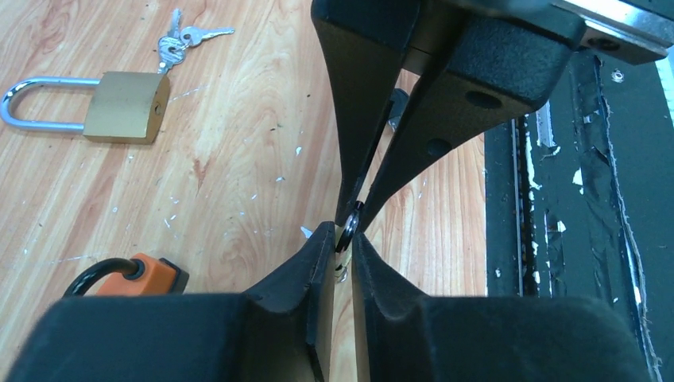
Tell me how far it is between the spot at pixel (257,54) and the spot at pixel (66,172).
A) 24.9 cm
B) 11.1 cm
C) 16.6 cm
C) 16.6 cm
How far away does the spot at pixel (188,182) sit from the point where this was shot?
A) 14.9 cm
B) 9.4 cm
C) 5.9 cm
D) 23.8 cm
D) 23.8 cm
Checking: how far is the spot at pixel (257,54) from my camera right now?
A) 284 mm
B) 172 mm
A) 284 mm
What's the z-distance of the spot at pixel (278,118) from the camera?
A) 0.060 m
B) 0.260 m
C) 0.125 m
B) 0.260 m
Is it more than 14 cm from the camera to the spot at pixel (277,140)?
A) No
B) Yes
B) Yes
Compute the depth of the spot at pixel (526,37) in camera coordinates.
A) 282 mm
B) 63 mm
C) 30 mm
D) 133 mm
B) 63 mm
